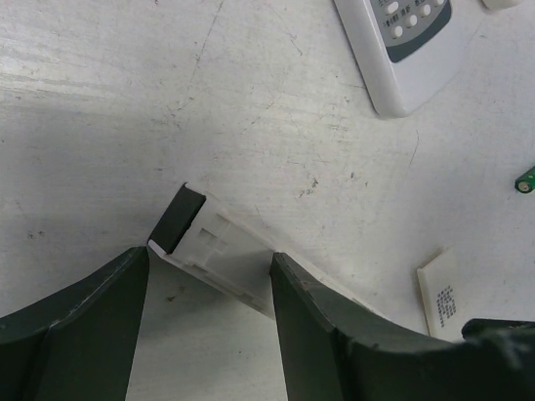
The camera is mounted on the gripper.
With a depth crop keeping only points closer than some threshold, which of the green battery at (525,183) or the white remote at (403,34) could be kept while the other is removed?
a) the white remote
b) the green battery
a
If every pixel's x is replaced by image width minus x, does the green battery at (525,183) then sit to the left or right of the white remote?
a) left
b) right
a
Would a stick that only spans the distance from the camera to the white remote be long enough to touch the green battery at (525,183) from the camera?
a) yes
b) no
b
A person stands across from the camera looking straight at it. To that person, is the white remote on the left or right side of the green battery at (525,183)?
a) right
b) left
a
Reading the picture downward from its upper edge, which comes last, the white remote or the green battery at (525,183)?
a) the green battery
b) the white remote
a
